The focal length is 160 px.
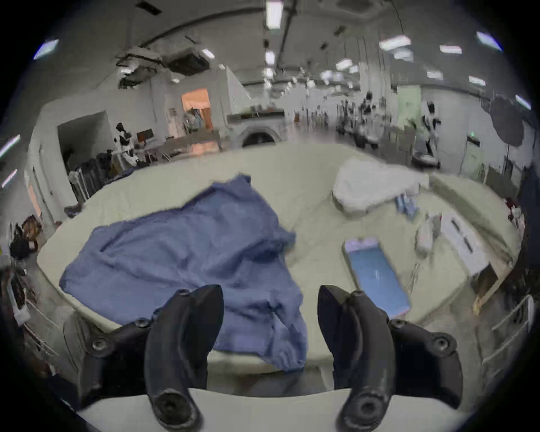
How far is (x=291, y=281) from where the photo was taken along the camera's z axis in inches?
8.62

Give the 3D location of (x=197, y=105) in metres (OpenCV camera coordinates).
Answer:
(-2.899, -4.455, 4.998)

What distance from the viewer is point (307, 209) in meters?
0.367

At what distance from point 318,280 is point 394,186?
0.392 meters

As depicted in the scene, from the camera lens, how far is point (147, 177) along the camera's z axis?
795 mm

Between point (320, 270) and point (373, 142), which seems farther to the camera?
point (373, 142)

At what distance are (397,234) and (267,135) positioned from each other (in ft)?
5.099

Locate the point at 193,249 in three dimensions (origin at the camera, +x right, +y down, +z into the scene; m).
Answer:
(-0.148, 0.064, 0.282)

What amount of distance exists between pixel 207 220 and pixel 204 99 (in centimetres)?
690.1

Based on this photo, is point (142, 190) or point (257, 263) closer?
point (257, 263)

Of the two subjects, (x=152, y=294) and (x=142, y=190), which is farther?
(x=142, y=190)

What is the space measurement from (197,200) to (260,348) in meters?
0.400

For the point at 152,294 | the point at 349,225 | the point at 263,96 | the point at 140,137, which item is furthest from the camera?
the point at 263,96

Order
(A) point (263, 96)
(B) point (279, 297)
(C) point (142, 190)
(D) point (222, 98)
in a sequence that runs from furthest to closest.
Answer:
(A) point (263, 96)
(D) point (222, 98)
(C) point (142, 190)
(B) point (279, 297)

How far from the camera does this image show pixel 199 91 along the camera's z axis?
15.298 ft

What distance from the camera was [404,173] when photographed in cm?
44.9

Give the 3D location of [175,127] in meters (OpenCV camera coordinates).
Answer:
(-3.800, -3.548, 5.058)

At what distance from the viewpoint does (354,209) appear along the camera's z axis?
0.320m

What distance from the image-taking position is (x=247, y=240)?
0.271 metres

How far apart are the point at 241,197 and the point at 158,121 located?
6.849 m

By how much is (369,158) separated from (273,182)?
598 millimetres

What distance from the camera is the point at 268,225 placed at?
1.007 feet

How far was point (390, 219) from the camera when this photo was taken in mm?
303
